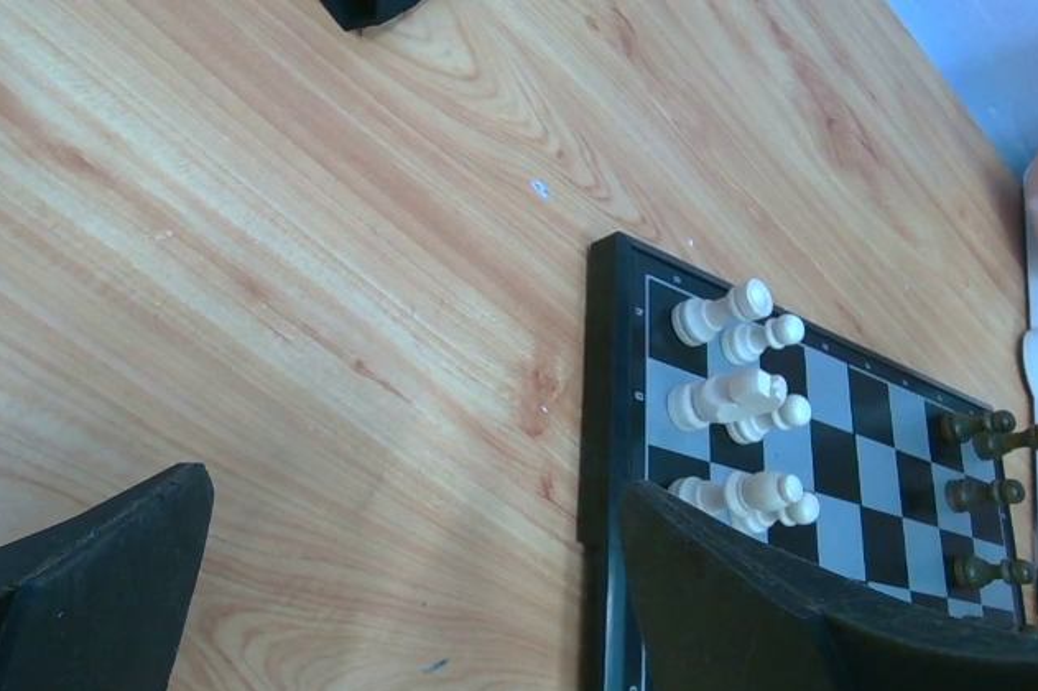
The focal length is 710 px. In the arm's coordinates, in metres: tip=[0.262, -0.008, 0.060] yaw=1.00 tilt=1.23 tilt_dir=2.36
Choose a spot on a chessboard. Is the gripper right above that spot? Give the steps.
Chessboard: at (871, 456)
Going straight down, the gripper lands at: (317, 518)
Error right in the picture ~ 0.249 m
Error up in the picture ~ 0.045 m
Picture right, in the arm's axes = (cos(yaw), sin(yaw)) = (cos(1.00), sin(1.00)) = (0.540, 0.841)
Picture up, in the arm's axes = (-sin(yaw), cos(yaw)) = (-0.841, 0.540)
Move = error right * picture right + error up * picture up = 0.249 * (0.540, 0.841) + 0.045 * (-0.841, 0.540) = (0.097, 0.234) m
New position = tip + move = (0.262, -0.008) + (0.097, 0.234) = (0.359, 0.226) m
Length of the move = sqrt(0.097**2 + 0.234**2) = 0.253 m
Lined up (within 0.02 m)? 0.253 >= 0.02, so no
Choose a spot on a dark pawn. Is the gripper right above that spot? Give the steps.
Dark pawn: at (971, 494)
Going straight down, the gripper lands at: (317, 518)
Error right in the picture ~ 0.333 m
Error up in the picture ~ 0.037 m
Picture right, in the arm's axes = (cos(yaw), sin(yaw)) = (cos(1.00), sin(1.00)) = (0.540, 0.841)
Picture up, in the arm's axes = (-sin(yaw), cos(yaw)) = (-0.841, 0.540)
Move = error right * picture right + error up * picture up = 0.333 * (0.540, 0.841) + 0.037 * (-0.841, 0.540) = (0.149, 0.300) m
New position = tip + move = (0.262, -0.008) + (0.149, 0.300) = (0.411, 0.292) m
Length of the move = sqrt(0.149**2 + 0.300**2) = 0.335 m
Lined up (within 0.02 m)? 0.335 >= 0.02, so no
